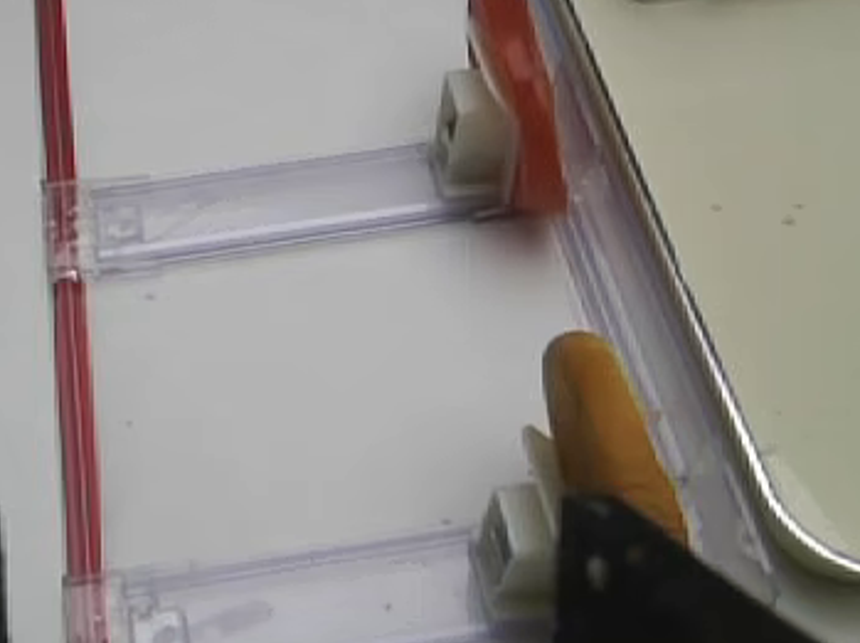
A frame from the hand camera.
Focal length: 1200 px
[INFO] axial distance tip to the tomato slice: 0.261m
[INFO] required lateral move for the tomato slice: right
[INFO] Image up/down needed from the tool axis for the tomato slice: up
